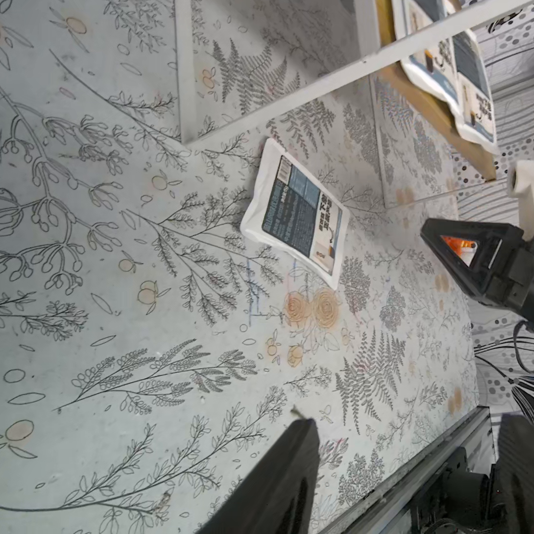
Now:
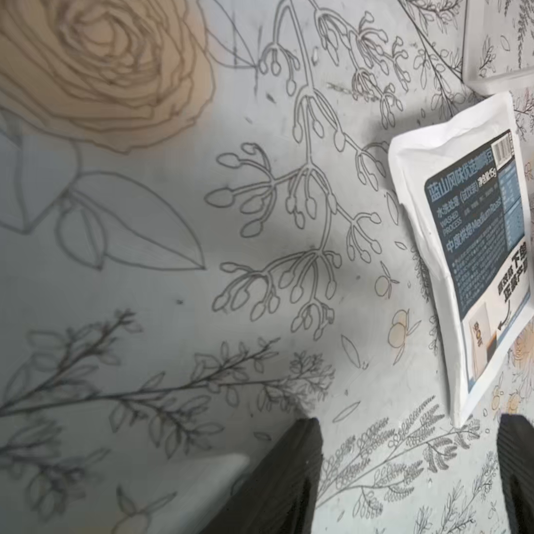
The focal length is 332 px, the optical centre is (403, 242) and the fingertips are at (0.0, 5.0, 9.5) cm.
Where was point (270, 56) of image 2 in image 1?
[10, 144]
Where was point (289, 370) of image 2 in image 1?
[45, 310]
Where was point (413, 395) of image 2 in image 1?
[171, 336]
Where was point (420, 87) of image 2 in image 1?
[143, 150]
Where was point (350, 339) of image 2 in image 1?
[99, 296]
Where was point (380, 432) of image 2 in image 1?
[140, 357]
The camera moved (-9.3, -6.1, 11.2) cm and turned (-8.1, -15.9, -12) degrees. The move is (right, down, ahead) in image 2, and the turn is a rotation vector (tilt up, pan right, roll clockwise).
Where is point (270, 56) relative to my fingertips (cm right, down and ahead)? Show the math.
Match in image 1: (10, 144)
Lens distortion: small
Corrected for the turn = (10, 144) rotated by (8.1, 15.9, 12) degrees = (190, 60)
Parallax in x = 190 - 270 = -80 px
Pixels from centre = 190 - 403 = -213 px
Depth = (focal length * move right - pixels from centre * move ahead) / parallax = (332 * (-9.3) - (-213) * 11.2) / (-80) = (-3087.6 - (-2385.6)) / (-80) = -702 / (-80) = 8.8 cm
Right of the camera ~ -3.5 cm
Down from the camera ~ -4.6 cm
From the fingertips = (right, down, depth) - fingertips = (-3.5, -4.6, 8.8) - (0.0, 5.0, 9.5) = (-3.5, -9.6, -0.7) cm
Between the fingers? no
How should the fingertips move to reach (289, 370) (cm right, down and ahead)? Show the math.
Match in image 1: (45, 310)
Lens distortion: small
Corrected for the turn = (45, 310) rotated by (8.1, 15.9, 12) degrees = (202, 202)
Parallax in y = 202 - 370 = -168 px
Pixels from centre = 202 - 242 = -40 px
Depth = (focal length * move down - pixels from centre * move ahead) / parallax = (332 * (-6.1) - (-40) * 11.2) / (-168) = (-2025.2 - (-448)) / (-168) = -1577.2 / (-168) = 9.4 cm
Right of the camera ~ -3.2 cm
Down from the camera ~ 3.4 cm
From the fingertips = (right, down, depth) - fingertips = (-3.2, 3.4, 9.4) - (0.0, 5.0, 9.5) = (-3.2, -1.6, -0.1) cm
Between the fingers? maybe
